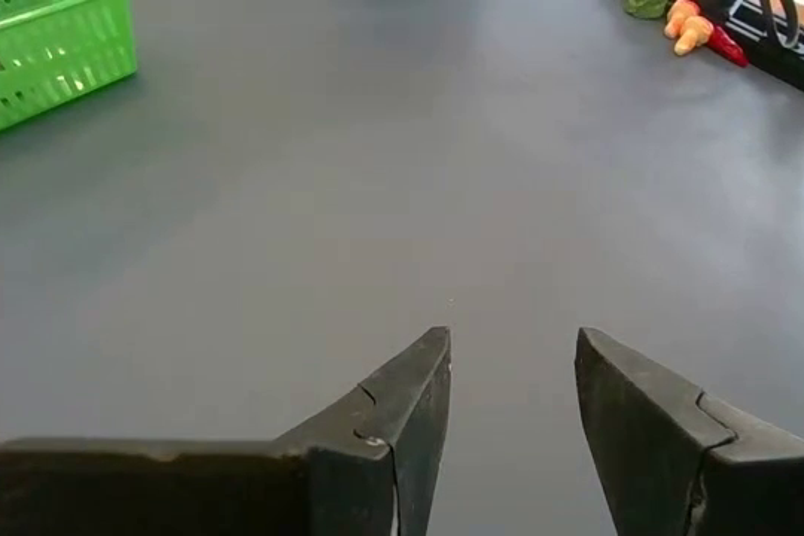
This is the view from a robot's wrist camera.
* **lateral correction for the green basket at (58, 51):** 221 mm to the left
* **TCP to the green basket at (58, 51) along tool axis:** 176 mm
